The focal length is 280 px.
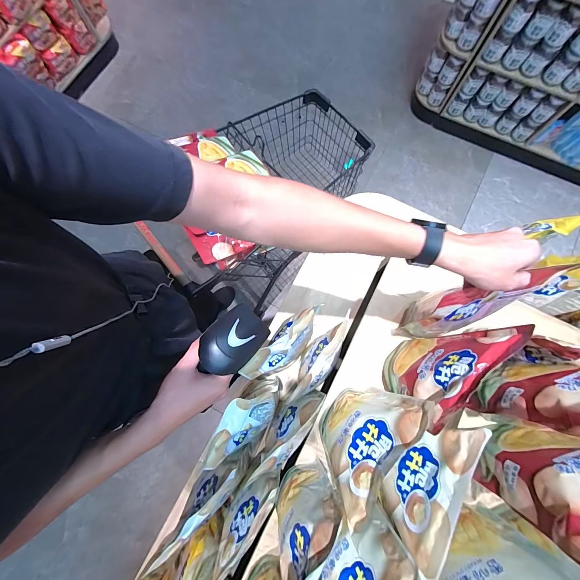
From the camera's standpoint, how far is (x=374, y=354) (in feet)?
2.101

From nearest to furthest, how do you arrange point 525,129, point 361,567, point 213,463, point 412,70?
1. point 361,567
2. point 213,463
3. point 525,129
4. point 412,70

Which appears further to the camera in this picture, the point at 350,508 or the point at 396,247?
the point at 350,508

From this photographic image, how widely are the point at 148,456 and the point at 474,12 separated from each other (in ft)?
8.492

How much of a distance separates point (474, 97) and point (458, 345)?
5.772ft

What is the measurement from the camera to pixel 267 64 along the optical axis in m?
1.857

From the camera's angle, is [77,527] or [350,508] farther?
[77,527]

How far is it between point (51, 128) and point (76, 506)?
1.824m

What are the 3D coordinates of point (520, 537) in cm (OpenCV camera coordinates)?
(29.4, 31.6, 35.7)

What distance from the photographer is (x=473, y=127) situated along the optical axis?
5.607ft

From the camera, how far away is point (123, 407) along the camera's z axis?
36.0cm

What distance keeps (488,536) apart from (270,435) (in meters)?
0.367

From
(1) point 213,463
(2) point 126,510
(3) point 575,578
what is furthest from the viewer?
(2) point 126,510

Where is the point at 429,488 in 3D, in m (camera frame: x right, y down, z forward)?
(0.190, 0.271, 0.381)

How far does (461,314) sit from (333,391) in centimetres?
31.0

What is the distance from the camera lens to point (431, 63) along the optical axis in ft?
5.083

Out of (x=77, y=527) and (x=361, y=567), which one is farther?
(x=77, y=527)

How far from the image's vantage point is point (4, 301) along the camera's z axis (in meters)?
0.179

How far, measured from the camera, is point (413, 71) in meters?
1.921

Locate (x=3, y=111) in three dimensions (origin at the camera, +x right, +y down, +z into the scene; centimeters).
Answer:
(-15.4, -9.6, 15.0)

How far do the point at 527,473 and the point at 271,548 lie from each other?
0.487m

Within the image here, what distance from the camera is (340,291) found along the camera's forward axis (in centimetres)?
80.7

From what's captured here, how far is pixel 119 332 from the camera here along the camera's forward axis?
1.123ft
